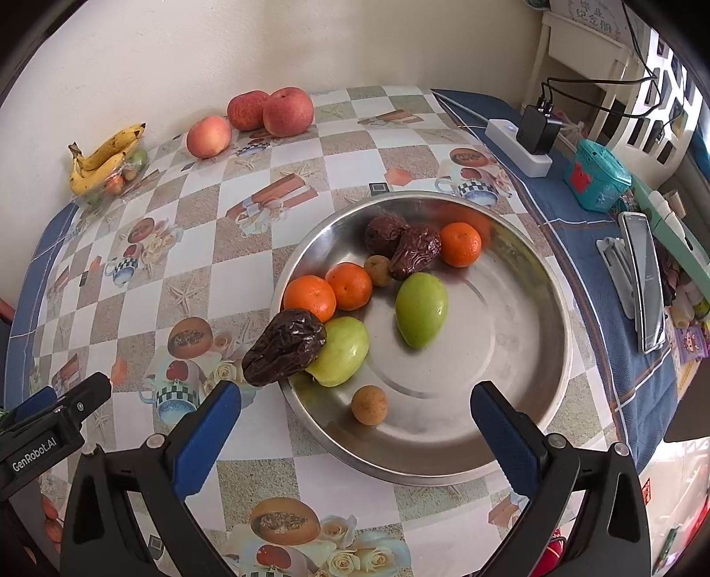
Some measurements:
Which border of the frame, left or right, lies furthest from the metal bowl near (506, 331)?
left
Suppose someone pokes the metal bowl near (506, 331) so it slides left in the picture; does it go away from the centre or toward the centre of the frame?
toward the centre
